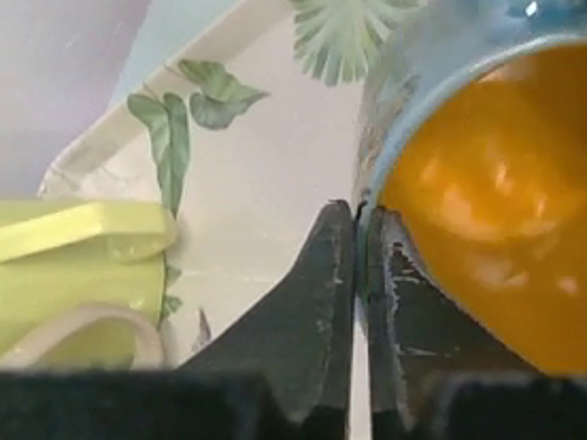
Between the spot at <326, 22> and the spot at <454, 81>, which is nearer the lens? The spot at <454, 81>
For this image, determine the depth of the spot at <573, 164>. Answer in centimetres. 17.7 centimetres
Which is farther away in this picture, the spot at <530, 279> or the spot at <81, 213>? The spot at <81, 213>
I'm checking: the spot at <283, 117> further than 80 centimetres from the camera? No
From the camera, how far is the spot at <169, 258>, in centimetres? 40.2 centimetres
